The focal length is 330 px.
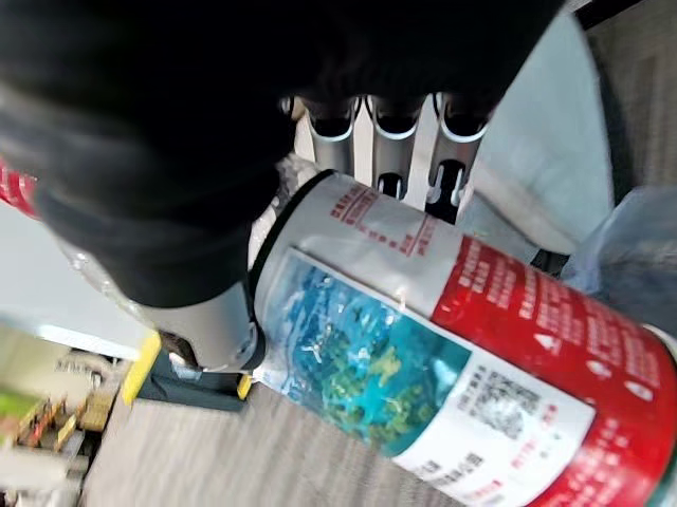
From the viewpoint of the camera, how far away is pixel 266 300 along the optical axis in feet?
0.316

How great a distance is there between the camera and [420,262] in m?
0.091

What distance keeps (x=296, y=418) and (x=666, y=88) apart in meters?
0.972

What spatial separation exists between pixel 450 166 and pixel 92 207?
0.123 m

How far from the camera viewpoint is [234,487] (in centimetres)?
100.0

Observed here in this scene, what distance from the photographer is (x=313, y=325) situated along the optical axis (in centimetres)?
9.3

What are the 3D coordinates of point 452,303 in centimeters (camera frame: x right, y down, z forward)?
(3.4, 0.9, 8.8)

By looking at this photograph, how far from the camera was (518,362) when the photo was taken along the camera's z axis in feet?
0.279

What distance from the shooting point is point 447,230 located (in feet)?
0.326

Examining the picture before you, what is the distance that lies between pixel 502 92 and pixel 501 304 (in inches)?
2.09

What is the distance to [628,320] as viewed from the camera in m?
0.102

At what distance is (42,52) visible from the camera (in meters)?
0.037

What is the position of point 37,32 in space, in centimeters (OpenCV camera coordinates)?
(-3.1, -2.6, 3.6)

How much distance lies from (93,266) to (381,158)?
10.8 cm

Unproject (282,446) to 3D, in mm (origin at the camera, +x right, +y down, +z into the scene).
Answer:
(-107, 473, 899)

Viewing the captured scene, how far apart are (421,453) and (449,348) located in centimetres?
3.3

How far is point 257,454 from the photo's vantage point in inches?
38.39

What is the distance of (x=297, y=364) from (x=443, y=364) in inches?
1.59

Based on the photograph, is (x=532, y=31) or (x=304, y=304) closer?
(x=532, y=31)

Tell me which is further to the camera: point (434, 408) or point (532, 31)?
point (434, 408)

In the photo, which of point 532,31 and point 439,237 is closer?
point 532,31
